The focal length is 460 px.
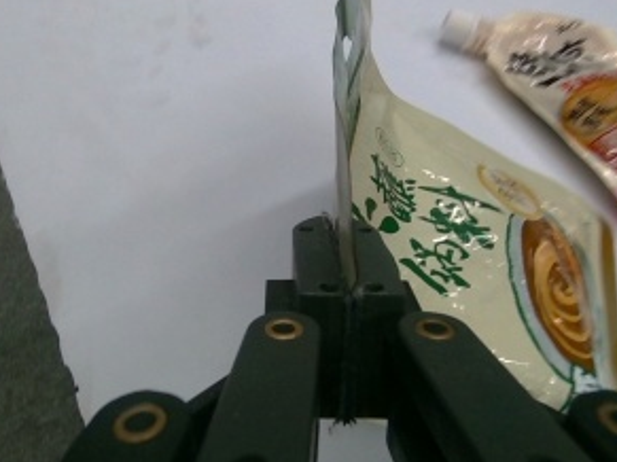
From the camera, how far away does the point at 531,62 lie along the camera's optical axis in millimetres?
267

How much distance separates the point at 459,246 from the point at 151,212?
12.8cm

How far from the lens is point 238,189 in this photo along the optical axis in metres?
0.207

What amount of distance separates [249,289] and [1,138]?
0.146 m

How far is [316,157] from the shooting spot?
221 mm

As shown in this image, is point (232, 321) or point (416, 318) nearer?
point (416, 318)

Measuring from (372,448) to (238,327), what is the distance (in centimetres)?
6.2

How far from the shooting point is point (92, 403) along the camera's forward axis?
5.94 inches

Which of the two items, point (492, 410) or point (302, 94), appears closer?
point (492, 410)

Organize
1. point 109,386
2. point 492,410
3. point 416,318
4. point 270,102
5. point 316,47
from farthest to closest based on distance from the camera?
point 316,47 > point 270,102 > point 109,386 > point 416,318 > point 492,410

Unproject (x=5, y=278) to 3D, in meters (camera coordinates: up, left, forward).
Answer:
(-0.091, 0.576, 0.841)

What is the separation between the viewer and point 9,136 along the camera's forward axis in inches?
8.43

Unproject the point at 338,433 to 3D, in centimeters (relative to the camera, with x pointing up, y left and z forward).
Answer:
(-6.7, -1.0, 15.3)

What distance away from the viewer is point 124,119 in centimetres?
22.6

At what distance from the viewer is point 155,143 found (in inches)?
8.62

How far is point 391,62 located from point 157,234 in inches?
6.59

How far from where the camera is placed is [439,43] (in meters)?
0.282

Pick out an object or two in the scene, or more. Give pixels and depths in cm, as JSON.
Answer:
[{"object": "green-and-cream snack pouch", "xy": [459, 253], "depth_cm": 18.2}, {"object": "small spouted sauce pouch", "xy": [601, 102], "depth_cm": 23.4}]
